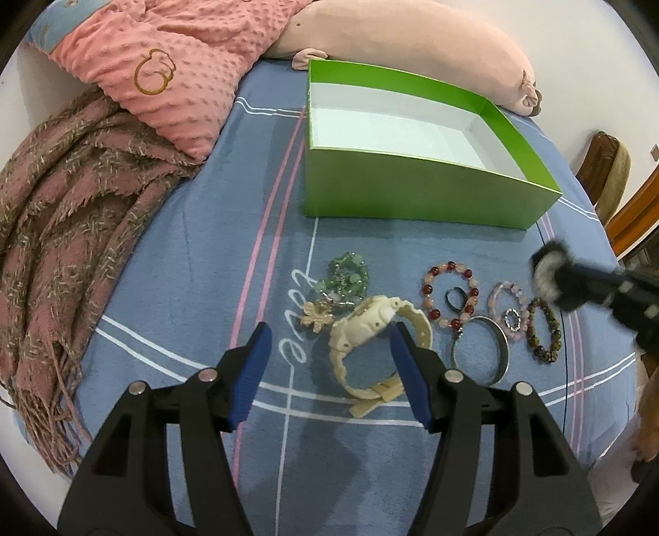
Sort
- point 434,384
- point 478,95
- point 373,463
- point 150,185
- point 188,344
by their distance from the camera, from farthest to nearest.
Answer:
point 478,95, point 150,185, point 188,344, point 373,463, point 434,384

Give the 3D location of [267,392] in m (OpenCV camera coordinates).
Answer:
(-0.040, 0.083, 0.143)

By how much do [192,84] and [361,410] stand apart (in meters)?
0.317

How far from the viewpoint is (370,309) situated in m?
0.137

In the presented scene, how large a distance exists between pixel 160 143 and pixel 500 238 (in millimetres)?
368

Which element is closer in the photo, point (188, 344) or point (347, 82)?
point (188, 344)

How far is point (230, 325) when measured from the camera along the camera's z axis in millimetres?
161

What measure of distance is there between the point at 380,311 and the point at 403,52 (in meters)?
0.486

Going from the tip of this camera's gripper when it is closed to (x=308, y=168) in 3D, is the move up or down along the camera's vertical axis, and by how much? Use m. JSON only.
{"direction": "up", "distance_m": 0.098}

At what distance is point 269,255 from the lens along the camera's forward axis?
190mm

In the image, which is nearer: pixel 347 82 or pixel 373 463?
pixel 373 463

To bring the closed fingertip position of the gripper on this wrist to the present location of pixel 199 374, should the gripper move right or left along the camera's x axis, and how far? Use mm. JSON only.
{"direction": "left", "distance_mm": 45}

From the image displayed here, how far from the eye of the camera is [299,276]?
184 mm

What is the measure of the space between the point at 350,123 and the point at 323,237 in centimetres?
18.1

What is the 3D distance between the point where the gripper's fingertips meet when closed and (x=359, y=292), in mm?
57

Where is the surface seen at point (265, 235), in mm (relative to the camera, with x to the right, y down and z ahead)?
(-51, -22, 198)

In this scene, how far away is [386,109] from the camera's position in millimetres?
306

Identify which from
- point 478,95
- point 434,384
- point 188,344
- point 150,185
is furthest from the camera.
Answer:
point 478,95

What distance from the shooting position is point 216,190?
21.2 centimetres

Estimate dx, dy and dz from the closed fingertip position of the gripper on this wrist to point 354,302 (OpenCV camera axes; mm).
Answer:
(17, -7, 45)

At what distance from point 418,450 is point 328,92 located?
389 millimetres

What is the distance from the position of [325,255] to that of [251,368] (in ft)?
0.395

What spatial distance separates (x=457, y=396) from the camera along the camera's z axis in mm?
63

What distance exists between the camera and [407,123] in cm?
30.7

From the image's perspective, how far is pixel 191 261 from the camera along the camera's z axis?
0.179m

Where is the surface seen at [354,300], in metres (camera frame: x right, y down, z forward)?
(0.018, 0.027, 0.177)
